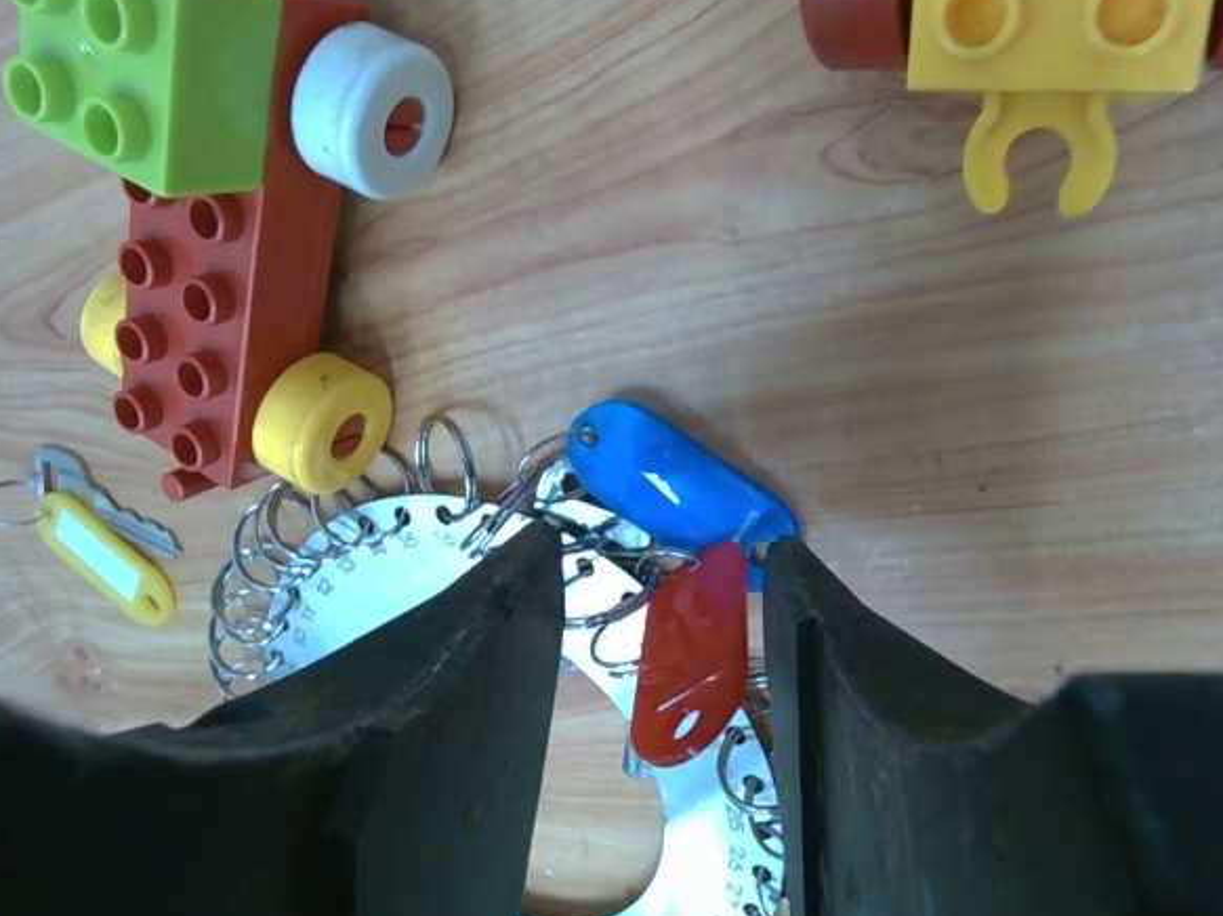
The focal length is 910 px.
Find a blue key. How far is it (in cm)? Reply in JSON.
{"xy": [658, 482], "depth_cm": 16.3}
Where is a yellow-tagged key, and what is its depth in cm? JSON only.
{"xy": [85, 540], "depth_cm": 24.6}
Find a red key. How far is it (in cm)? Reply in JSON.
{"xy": [696, 620], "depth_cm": 15.1}
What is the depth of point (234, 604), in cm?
23.8
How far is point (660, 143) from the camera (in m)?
0.152
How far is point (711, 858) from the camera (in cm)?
19.3
